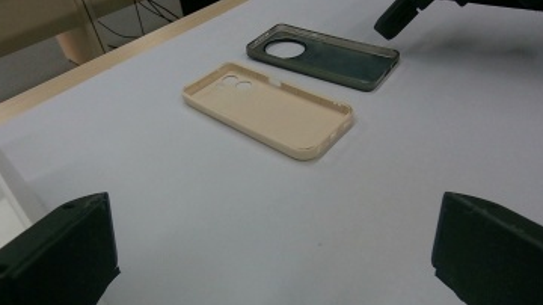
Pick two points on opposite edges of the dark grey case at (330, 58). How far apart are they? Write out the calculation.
Actual size ≈ 17.4 cm
Opposite edges: (253, 41), (389, 72)
Size in pixels = sqrt((389 - 253)^2 + (72 - 41)^2) = 139 px
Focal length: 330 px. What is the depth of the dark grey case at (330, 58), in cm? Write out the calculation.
Distance from the camera = focal length * actual size / size in pixels = 330 * 17.4 / 139 = 41.3 cm
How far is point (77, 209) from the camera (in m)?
0.076
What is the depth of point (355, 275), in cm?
20.5
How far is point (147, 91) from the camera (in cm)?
37.7
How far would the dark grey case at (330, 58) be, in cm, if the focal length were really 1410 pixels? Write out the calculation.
Distance from the camera = focal length * actual size / size in pixels = 1410 * 17.4 / 139 = 176.5 cm
